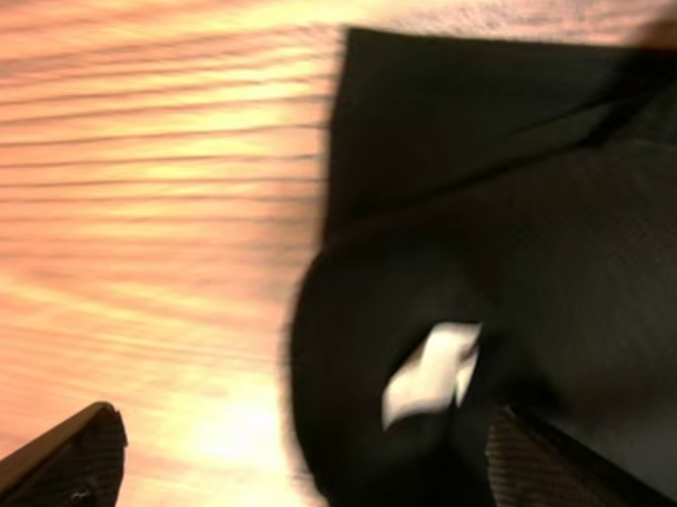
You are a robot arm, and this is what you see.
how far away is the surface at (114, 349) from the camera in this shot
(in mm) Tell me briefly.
195 mm, roughly.

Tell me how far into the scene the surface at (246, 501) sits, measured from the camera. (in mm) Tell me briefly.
That's 208 mm.

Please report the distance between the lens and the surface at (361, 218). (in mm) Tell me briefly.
About 175 mm from the camera.

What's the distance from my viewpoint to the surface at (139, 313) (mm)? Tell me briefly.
Maybe 191 mm.

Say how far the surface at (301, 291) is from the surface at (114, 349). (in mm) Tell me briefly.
That's roughly 80 mm.

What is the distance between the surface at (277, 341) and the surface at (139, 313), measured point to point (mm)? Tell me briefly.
Best guess: 55 mm.

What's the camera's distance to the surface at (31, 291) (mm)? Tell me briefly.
Approximately 192 mm.

